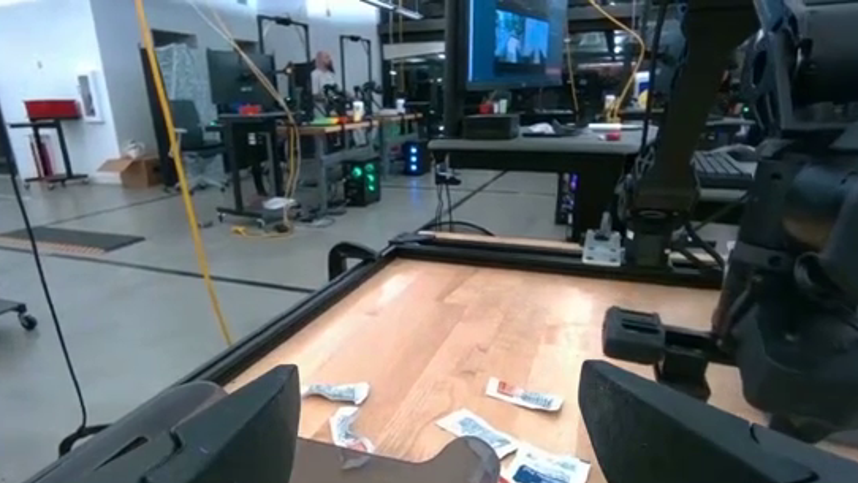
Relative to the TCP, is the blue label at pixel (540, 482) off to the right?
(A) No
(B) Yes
(B) Yes
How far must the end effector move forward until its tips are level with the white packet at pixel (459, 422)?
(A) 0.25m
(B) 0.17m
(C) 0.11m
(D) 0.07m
(A) 0.25m
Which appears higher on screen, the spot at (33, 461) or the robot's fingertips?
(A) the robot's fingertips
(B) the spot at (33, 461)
(A) the robot's fingertips
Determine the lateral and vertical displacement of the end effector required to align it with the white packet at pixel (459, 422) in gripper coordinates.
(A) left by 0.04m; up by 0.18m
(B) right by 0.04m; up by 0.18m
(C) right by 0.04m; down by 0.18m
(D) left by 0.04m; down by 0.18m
(C) right by 0.04m; down by 0.18m
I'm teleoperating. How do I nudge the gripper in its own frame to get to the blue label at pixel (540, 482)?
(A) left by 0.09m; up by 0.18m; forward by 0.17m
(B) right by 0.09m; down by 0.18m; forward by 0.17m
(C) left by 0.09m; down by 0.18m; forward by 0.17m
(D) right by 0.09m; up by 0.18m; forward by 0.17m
(B) right by 0.09m; down by 0.18m; forward by 0.17m
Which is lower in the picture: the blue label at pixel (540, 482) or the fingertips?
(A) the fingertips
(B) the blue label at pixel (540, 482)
(B) the blue label at pixel (540, 482)
